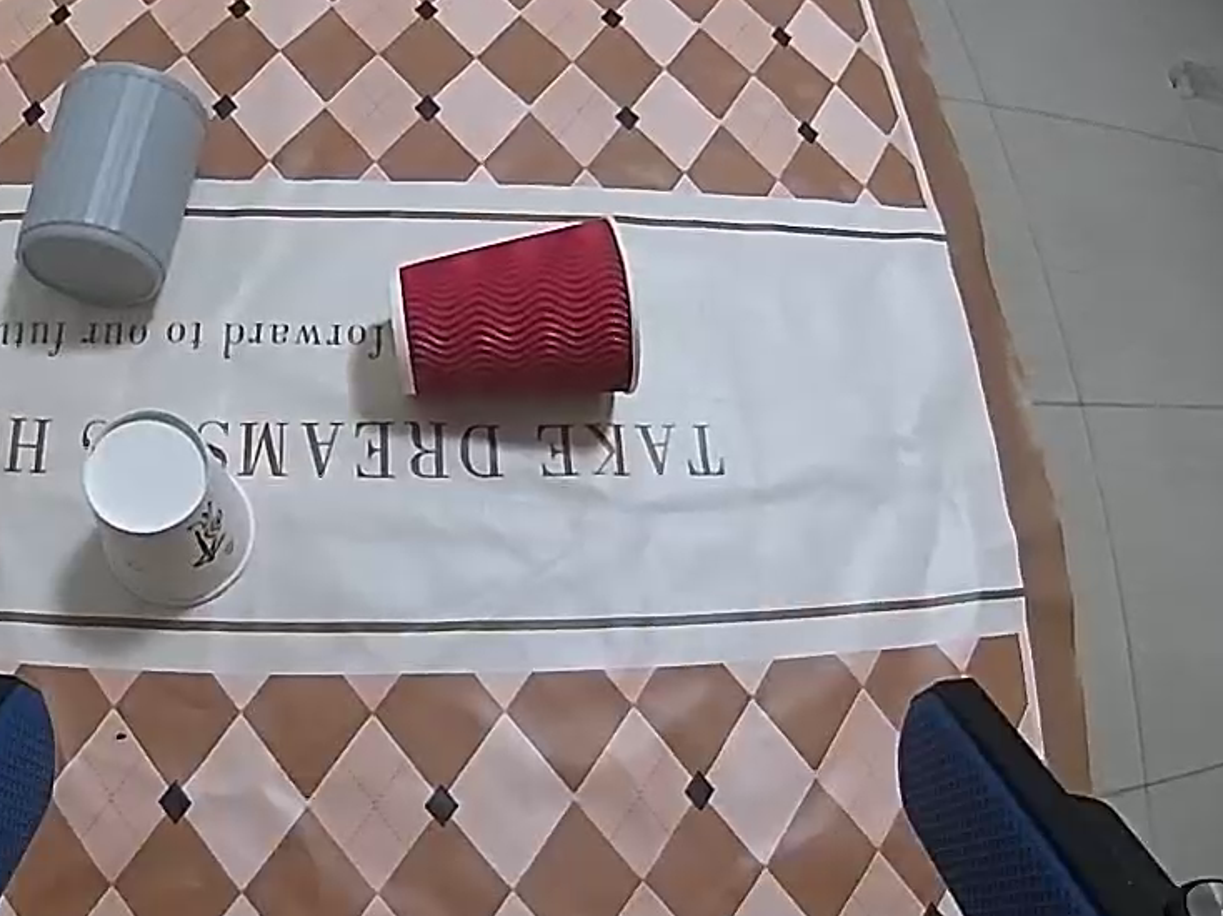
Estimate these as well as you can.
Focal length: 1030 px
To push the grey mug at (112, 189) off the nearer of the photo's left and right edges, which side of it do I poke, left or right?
right
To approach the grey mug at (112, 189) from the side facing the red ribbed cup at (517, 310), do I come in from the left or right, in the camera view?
right
